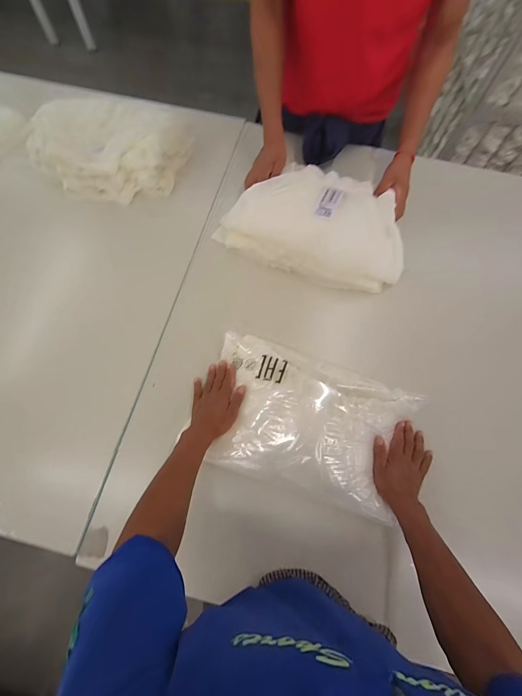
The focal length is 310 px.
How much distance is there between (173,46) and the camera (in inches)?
81.82

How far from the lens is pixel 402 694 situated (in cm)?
22.2

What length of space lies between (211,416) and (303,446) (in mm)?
172

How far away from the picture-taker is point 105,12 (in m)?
1.82

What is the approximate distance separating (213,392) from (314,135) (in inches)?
27.65

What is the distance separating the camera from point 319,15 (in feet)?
2.04

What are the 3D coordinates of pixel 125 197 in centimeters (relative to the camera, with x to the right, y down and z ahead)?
(-35.3, -39.2, 80.5)

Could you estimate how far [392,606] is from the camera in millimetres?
518

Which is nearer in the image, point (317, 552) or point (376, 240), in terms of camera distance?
point (317, 552)

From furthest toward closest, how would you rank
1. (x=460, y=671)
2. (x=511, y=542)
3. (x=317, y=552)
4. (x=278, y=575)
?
(x=511, y=542)
(x=317, y=552)
(x=278, y=575)
(x=460, y=671)

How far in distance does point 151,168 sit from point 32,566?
150.2 cm

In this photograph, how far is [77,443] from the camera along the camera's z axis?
5.079 ft

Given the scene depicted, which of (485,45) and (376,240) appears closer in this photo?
(376,240)

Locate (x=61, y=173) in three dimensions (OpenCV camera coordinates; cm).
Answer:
(-51.0, -44.6, 79.0)

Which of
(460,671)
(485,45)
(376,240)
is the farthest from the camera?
(485,45)

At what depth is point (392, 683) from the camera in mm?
228

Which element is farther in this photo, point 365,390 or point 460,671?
point 365,390

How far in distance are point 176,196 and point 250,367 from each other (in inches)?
21.29

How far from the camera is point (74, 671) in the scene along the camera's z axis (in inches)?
8.40

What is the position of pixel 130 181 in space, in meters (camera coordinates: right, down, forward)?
(-0.332, -0.424, 0.788)

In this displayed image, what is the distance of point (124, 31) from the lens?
192.1cm

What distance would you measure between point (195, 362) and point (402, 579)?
0.56 m

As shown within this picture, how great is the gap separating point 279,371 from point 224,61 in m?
2.64
